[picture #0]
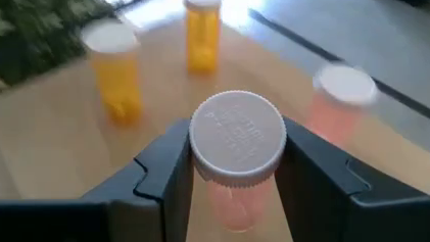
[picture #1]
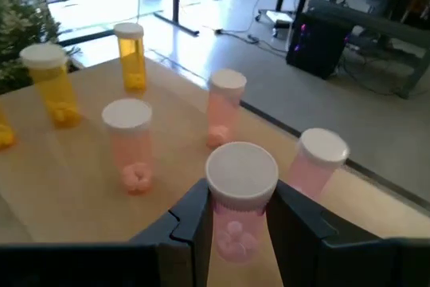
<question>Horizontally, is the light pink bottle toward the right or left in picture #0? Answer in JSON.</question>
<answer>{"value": "right"}</answer>
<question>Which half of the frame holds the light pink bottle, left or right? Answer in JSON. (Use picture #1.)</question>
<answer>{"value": "right"}</answer>
